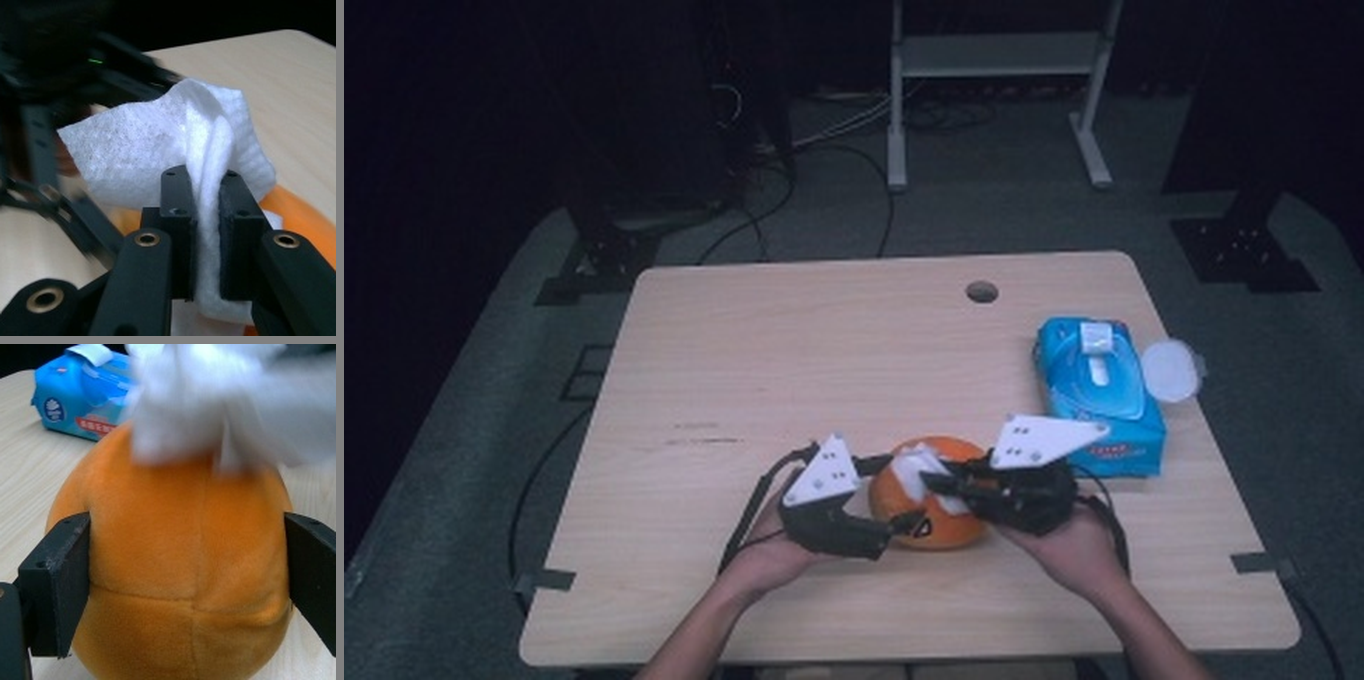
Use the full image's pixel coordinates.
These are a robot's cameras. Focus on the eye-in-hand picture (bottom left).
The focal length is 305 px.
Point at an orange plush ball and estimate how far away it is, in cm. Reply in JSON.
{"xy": [178, 568], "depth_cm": 8.1}
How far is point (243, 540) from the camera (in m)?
0.08
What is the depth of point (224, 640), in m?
0.08
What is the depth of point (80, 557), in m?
0.08
